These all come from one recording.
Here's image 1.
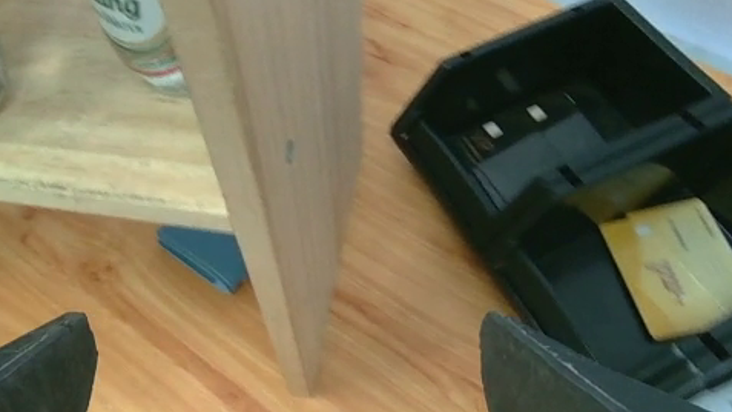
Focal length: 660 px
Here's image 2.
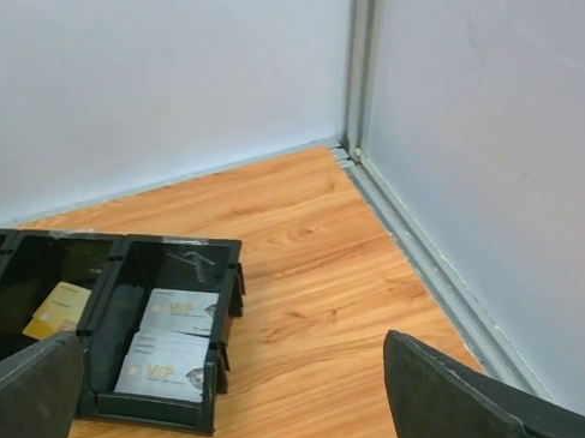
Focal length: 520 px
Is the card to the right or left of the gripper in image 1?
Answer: right
